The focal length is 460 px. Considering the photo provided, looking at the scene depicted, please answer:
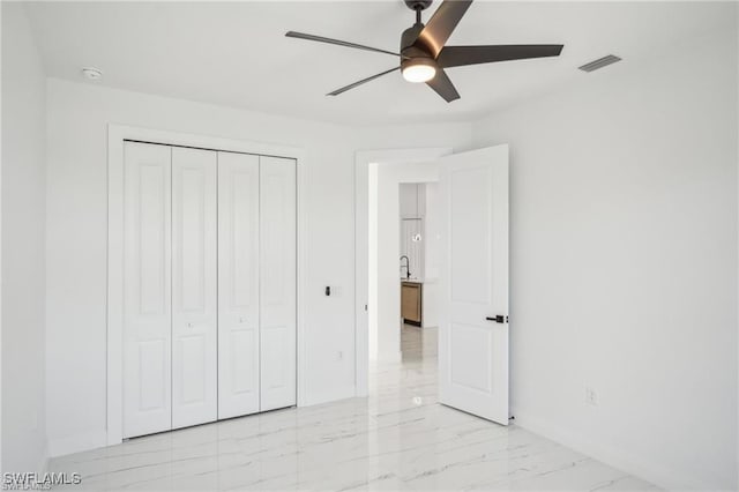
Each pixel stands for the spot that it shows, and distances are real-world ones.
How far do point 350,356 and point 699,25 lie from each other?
11.8 ft

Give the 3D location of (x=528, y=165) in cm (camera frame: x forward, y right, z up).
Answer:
(379, 129, 65)

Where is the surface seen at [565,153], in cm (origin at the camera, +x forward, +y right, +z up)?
(347, 146, 69)

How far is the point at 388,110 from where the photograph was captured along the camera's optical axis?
3.96 meters

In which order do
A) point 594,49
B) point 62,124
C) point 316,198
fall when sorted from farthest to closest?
1. point 316,198
2. point 62,124
3. point 594,49

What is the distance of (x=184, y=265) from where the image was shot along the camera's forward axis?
371 cm

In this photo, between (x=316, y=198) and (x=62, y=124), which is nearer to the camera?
(x=62, y=124)

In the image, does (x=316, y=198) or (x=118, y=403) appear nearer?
(x=118, y=403)

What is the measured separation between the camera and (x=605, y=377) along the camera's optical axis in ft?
10.4

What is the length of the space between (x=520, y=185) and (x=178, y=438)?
3362 millimetres

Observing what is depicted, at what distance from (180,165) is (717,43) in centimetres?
364

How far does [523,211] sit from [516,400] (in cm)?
157

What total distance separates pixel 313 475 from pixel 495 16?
2.88 m

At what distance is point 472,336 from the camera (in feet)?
13.2

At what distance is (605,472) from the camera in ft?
9.83

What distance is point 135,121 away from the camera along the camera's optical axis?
11.5 ft

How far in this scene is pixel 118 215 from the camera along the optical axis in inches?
135

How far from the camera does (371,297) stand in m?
6.08

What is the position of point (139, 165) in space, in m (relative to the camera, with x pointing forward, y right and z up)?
(3.54, -1.76, 0.61)

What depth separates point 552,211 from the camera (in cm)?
358

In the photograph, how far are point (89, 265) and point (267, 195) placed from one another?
1465 mm

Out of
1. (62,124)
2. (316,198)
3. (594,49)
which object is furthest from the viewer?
(316,198)
